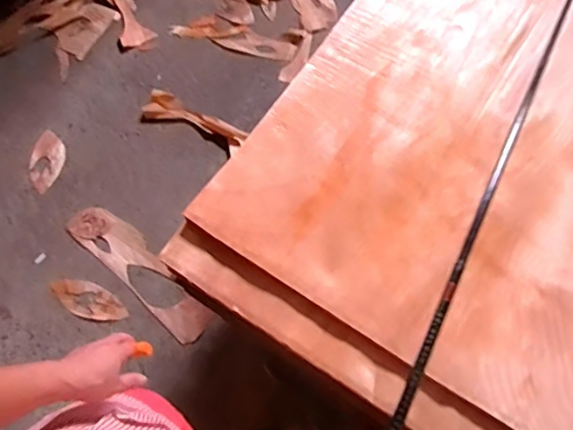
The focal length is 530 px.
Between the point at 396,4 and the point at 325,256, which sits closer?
the point at 325,256

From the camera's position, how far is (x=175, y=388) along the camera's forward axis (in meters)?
1.356

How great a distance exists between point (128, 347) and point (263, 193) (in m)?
0.534

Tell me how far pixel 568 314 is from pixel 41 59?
1.703 metres

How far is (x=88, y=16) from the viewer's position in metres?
1.812

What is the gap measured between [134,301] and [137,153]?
468 millimetres

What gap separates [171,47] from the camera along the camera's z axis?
1.775m

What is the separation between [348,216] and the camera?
1105 mm

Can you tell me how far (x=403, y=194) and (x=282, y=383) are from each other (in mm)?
558

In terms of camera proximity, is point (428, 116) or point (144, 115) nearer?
point (428, 116)

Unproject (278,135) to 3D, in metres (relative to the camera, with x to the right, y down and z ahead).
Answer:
(-0.019, -0.181, 1.195)

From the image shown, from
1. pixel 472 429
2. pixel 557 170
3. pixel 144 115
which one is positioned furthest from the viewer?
pixel 144 115

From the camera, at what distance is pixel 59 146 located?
164.0 centimetres

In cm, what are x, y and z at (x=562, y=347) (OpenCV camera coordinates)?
(52.9, 25.3, 100.8)

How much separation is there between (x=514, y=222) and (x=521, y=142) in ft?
0.650

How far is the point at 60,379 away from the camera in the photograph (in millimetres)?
541

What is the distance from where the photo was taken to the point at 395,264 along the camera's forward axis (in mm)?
1076

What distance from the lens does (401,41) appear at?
129.1 centimetres

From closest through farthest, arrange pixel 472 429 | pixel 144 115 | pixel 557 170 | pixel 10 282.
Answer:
pixel 472 429, pixel 557 170, pixel 10 282, pixel 144 115

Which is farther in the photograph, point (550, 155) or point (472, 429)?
point (550, 155)

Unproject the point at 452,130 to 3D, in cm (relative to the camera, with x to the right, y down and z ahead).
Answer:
(37.7, -19.1, 119.6)

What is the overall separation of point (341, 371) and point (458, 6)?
3.070ft

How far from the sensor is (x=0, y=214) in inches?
61.36
